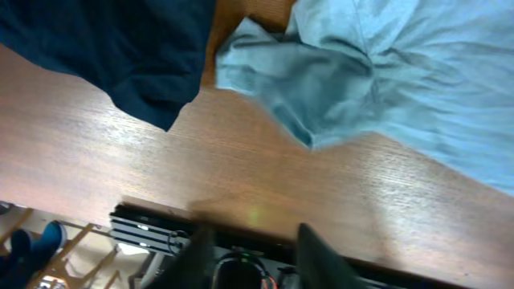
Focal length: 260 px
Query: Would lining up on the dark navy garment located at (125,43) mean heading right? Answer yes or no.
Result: No.
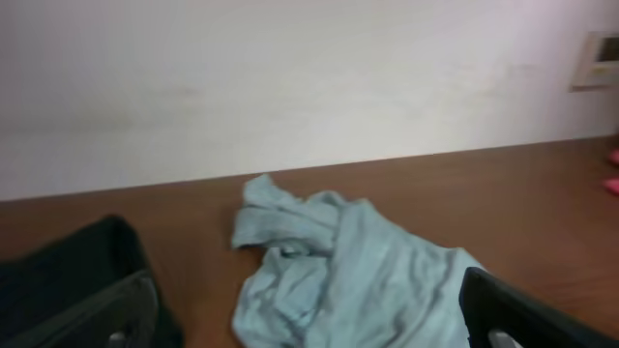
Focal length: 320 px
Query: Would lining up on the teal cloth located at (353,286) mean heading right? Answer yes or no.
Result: Yes.
